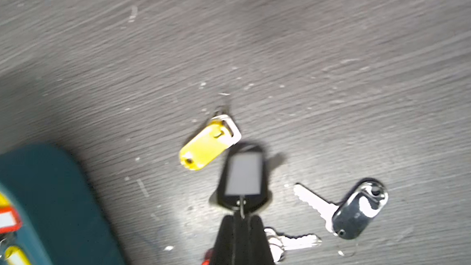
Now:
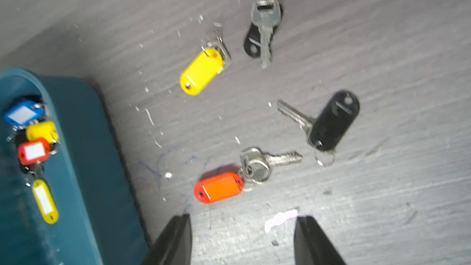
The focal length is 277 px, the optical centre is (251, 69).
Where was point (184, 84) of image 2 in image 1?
[184, 157]
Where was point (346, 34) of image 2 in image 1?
[377, 120]
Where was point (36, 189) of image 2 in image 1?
[10, 256]
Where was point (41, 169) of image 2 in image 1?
[13, 236]
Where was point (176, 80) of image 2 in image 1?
[174, 151]
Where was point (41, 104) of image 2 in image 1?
hidden
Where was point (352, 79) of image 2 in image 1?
[381, 166]
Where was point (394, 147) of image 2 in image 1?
[420, 235]
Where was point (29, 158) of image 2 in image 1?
out of view
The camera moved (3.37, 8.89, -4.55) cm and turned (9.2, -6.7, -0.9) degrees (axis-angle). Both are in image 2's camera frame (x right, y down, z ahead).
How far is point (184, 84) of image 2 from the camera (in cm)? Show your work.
In image 1: (184, 157)
Lens distortion: small, but non-square pixels can throw off triangulation
Depth by eye ≈ 26.2 cm
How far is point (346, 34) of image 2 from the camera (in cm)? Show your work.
In image 1: (377, 120)
Lens distortion: small
With the camera's turn undone = (377, 120) rotated by (-9.2, 6.7, 0.9) degrees = (424, 175)
Parallax in y = 175 - 34 = 141 px
Pixels from centre = 175 - 69 = 106 px
Depth = (focal length · move down - pixels from centre · move ahead) / parallax = (277 · 8.89 - 106 · (-4.55)) / 141 = (2462.53 - (-482.3)) / 141 = 2944.83 / 141 = 20.9 cm
